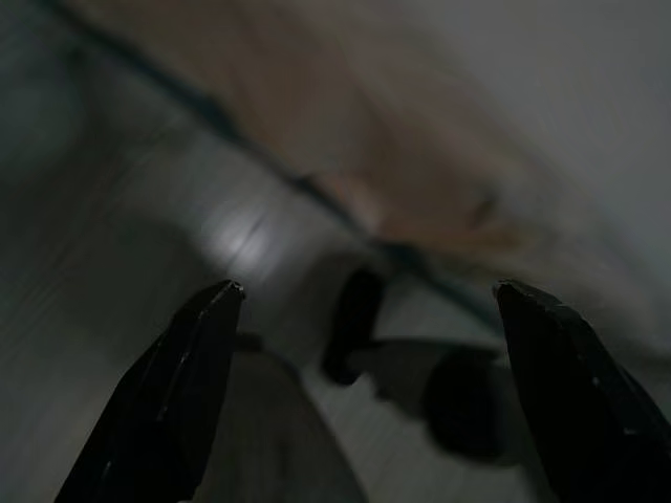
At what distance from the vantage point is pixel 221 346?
0.098 m

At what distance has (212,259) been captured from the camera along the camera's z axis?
0.608 metres

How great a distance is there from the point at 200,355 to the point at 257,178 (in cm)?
56.5

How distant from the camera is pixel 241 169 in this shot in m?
0.619

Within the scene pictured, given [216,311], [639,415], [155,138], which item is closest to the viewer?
[639,415]

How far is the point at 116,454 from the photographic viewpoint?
62 millimetres

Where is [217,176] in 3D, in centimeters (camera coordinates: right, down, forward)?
(-17.3, -10.5, 60.7)

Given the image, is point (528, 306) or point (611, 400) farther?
point (528, 306)

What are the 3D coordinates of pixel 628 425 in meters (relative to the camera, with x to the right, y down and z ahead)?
(0.045, 0.027, 0.065)

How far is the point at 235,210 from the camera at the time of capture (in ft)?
2.010

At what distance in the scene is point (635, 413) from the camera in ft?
0.220

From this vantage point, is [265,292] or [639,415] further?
[265,292]

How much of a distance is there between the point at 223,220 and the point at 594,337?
57.2cm

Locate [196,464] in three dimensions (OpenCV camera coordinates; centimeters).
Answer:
(-2.7, 4.1, 8.1)

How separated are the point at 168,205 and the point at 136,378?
56.4 centimetres

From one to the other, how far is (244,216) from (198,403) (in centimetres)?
55.3

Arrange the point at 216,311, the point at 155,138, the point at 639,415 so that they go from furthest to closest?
the point at 155,138 > the point at 216,311 > the point at 639,415

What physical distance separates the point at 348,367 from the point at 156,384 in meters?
0.553

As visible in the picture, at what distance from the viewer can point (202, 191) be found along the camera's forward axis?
1.972ft

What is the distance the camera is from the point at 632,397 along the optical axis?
69 mm

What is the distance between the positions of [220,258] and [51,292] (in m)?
0.219

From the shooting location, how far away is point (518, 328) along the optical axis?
0.101 m
